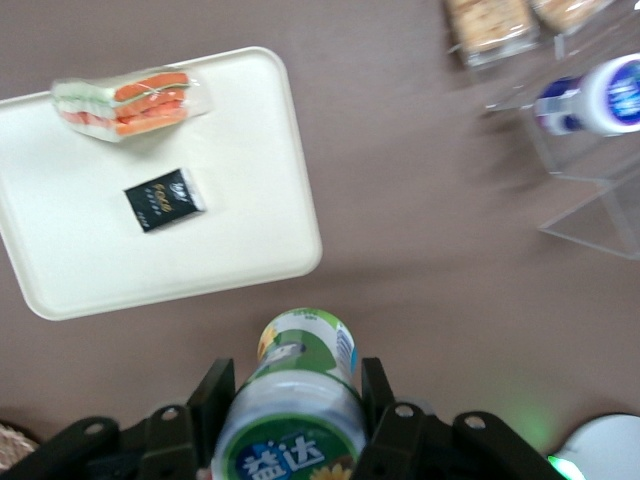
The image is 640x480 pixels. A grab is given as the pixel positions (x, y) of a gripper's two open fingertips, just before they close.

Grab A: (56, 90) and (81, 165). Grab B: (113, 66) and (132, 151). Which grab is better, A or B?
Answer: B

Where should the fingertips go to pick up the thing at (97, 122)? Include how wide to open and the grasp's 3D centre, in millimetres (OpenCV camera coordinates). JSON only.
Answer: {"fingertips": [[103, 69], [128, 151]], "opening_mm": 84, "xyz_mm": [-219, -136, 403]}

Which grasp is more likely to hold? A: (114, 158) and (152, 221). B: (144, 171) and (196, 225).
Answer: B

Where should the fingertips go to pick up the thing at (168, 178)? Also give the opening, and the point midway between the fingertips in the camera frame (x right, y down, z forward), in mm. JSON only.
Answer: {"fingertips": [[155, 169], [182, 227]], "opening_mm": 74, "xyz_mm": [-184, -49, 456]}

